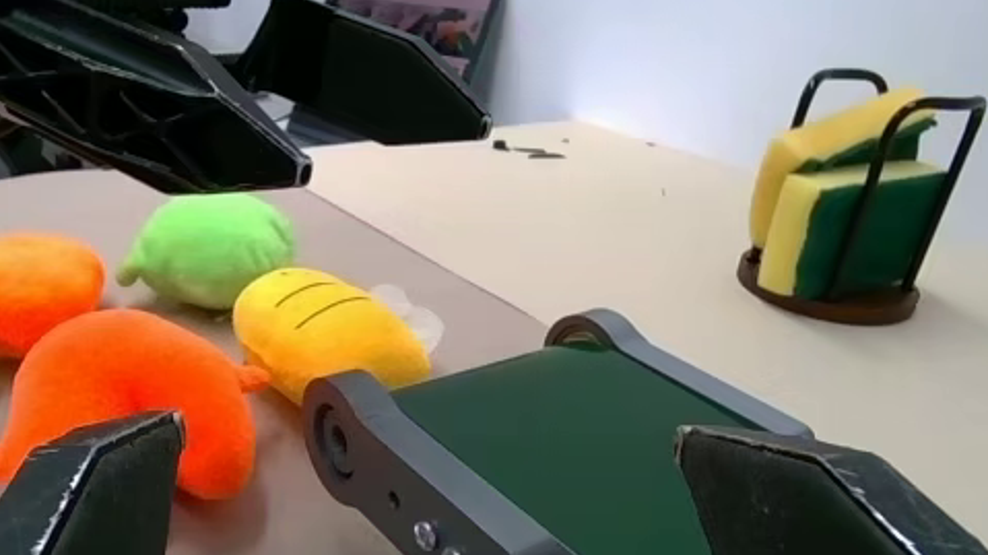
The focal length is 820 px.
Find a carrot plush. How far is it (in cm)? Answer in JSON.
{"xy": [114, 362], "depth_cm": 29.3}
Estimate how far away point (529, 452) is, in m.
0.231
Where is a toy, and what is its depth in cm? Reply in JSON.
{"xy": [1, 289], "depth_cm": 35.5}
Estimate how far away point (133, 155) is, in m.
0.167
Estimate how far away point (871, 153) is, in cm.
46.1
